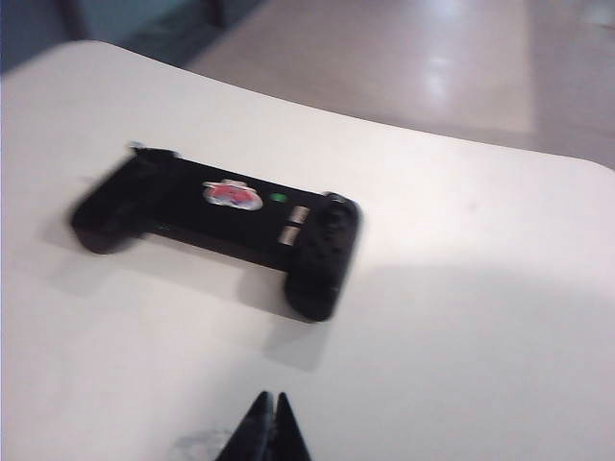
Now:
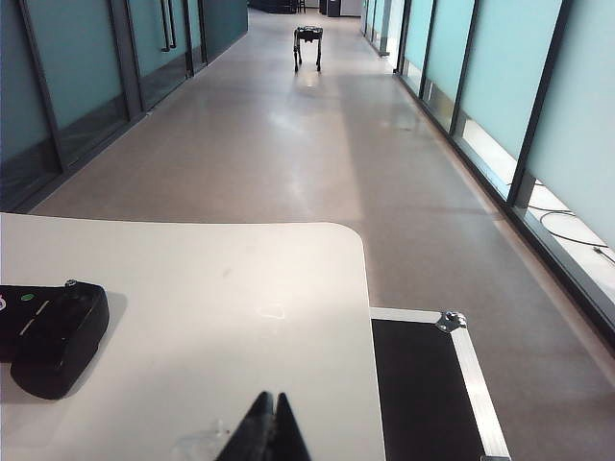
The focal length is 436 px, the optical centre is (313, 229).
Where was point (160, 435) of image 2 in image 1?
[432, 395]
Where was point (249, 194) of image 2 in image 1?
[404, 81]
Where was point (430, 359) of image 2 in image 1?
out of view
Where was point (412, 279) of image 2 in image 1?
hidden
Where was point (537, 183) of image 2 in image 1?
out of view
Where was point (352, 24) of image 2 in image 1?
out of view
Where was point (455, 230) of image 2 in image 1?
out of view
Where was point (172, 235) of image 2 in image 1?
[402, 144]
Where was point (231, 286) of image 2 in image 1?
[480, 225]
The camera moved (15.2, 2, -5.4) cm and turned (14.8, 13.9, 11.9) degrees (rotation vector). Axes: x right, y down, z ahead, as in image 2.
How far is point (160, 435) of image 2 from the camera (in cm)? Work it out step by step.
Same point in image 1: (432, 395)
Lens distortion: small
Corrected for the turn = (432, 395) rotated by (-14.8, -13.9, -11.9) degrees = (378, 507)
Disparity in x = 378 - 160 = 218 px
Pixels from centre = 378 - 313 = 65 px
Depth = (focal length * move right - pixels from centre * move ahead) / disparity = (436 * 15.2 - 65 * (-5.4)) / 218 = (6627.2 - (-351)) / 218 = 6978.2 / 218 = 32.0 cm
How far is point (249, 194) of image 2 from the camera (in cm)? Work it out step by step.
Same point in image 1: (404, 81)
Lens distortion: small
Corrected for the turn = (404, 81) rotated by (-14.8, -13.9, -11.9) degrees = (276, 196)
Disparity in x = 276 - 249 = 27 px
Pixels from centre = 276 - 313 = -37 px
Depth = (focal length * move right - pixels from centre * move ahead) / disparity = (436 * 15.2 - (-37) * (-5.4)) / 27 = (6627.2 - 199.8) / 27 = 6427.4 / 27 = 238.1 cm
